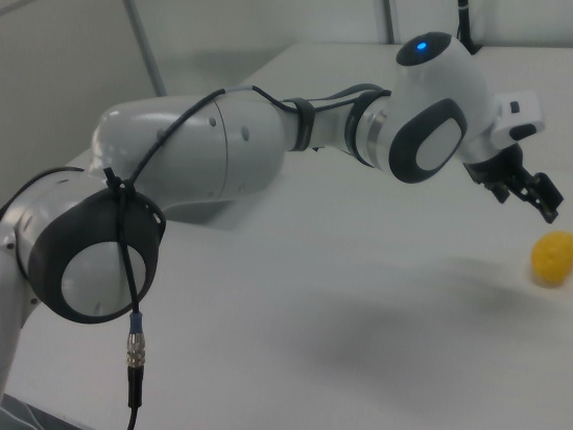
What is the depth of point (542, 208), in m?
0.889
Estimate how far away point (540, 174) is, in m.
0.854
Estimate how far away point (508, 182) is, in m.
0.893
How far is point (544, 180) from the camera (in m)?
0.852
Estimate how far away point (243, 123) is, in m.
0.618
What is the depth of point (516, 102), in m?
0.820
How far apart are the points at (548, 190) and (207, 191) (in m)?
0.479
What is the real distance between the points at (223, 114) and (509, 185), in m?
0.456
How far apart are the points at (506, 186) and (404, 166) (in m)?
0.216
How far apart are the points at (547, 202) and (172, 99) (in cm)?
52.3
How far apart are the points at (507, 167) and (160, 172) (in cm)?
47.6
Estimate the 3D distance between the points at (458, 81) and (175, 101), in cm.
33.1
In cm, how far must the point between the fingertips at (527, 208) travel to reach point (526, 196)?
7.8
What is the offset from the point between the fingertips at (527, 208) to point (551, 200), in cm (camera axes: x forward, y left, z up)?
-8.4, -0.7, 1.4
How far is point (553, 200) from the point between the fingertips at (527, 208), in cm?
8.8
